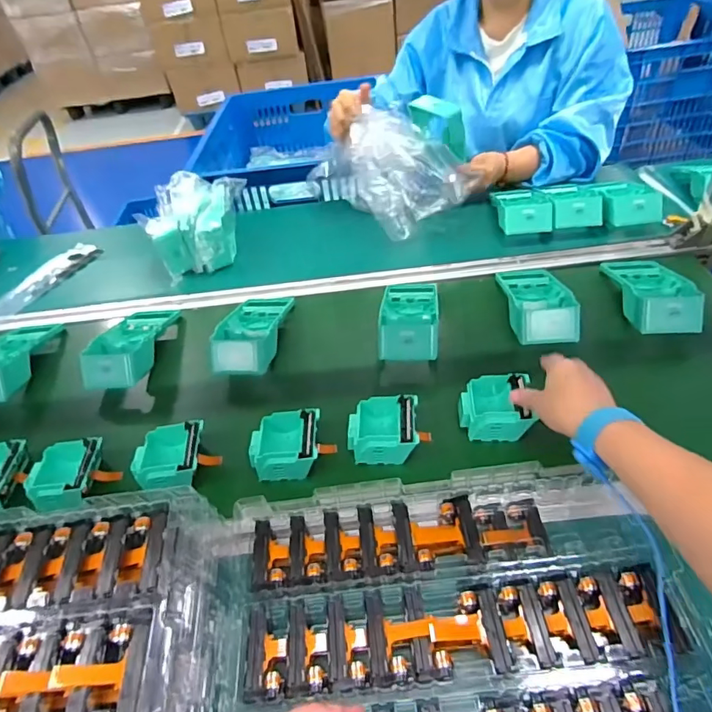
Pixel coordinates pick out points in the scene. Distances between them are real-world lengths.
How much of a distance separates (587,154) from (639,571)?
0.90 m

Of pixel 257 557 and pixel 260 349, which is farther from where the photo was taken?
pixel 260 349

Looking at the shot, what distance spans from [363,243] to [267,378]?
1.358 feet

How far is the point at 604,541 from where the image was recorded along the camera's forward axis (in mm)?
412

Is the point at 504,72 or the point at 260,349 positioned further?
the point at 504,72

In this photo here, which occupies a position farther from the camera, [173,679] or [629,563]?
[629,563]

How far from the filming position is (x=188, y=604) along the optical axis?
0.35m

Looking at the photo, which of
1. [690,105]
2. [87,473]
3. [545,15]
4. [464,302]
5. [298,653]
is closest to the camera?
[298,653]

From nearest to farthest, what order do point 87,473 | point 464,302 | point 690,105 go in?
point 87,473, point 464,302, point 690,105

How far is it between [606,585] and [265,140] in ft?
5.50

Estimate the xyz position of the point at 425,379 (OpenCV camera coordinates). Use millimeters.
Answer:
(97, 36, 654)

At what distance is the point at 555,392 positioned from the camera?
0.46 metres

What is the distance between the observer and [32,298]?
90.3cm

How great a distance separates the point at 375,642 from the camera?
0.36 m

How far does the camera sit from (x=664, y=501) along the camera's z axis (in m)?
0.34

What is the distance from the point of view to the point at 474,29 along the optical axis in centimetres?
106.5

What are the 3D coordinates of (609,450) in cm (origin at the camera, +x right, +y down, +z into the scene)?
(21.0, 8.0, 38.8)

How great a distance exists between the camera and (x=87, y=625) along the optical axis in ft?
1.08

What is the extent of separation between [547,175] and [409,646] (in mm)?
929

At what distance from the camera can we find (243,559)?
1.418 ft

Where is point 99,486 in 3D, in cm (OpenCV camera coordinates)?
(-30.3, 15.8, 55.7)

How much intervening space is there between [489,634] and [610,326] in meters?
0.51

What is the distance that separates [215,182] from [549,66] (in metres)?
0.69
